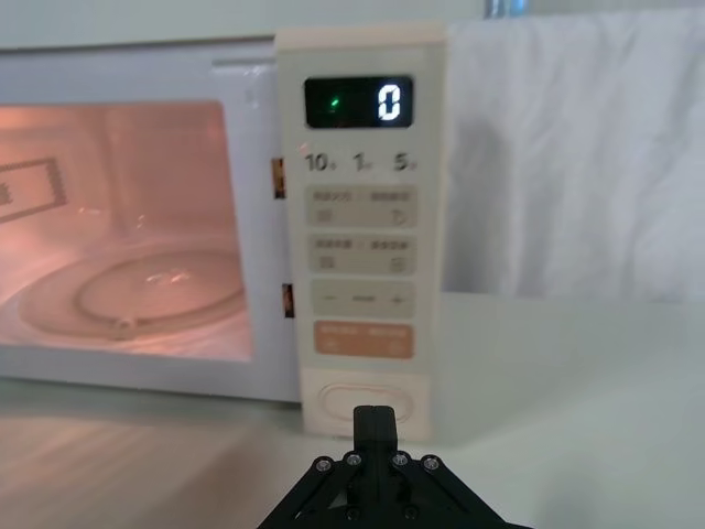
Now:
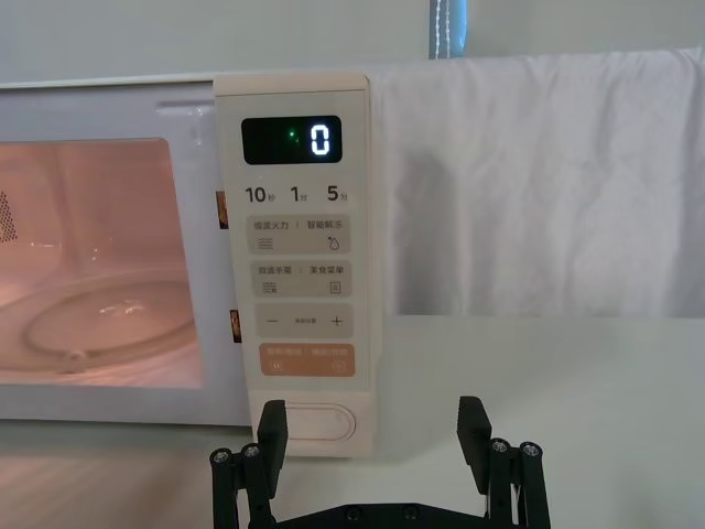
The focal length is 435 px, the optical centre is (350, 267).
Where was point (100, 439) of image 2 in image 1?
[150, 406]
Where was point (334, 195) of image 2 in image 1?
[402, 164]
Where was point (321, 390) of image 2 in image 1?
[375, 371]
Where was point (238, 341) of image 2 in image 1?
[290, 316]
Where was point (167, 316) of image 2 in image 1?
[213, 287]
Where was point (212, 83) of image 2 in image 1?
[273, 39]
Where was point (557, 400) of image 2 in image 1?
[621, 391]
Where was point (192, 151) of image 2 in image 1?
[250, 114]
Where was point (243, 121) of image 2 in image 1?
[306, 81]
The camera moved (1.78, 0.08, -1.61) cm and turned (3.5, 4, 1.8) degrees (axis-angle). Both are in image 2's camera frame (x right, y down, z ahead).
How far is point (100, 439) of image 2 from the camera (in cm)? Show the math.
In image 1: (150, 406)
Lens distortion: small
Without the rotation = (150, 406) rotated by (-3.5, -4, -1.8) degrees = (112, 449)
Disparity in x = 112 - 100 = 12 px
Pixels from centre = 112 - 350 = -238 px
Depth = (focal length × move right - pixels from centre × move ahead) / disparity = (435 × 1.78 - (-238) × (-1.61)) / 12 = (774.3 - 383.18) / 12 = 391.12 / 12 = 32.6 cm
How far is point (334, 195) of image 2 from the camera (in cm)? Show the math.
In image 1: (402, 164)
Lens distortion: small
Without the rotation = (402, 164) rotated by (-3.5, -4, -1.8) degrees = (368, 191)
Disparity in x = 368 - 334 = 34 px
Pixels from centre = 368 - 350 = 18 px
Depth = (focal length × move right - pixels from centre × move ahead) / disparity = (435 × 1.78 - 18 × (-1.61)) / 34 = (774.3 - (-28.98)) / 34 = 803.28 / 34 = 23.6 cm
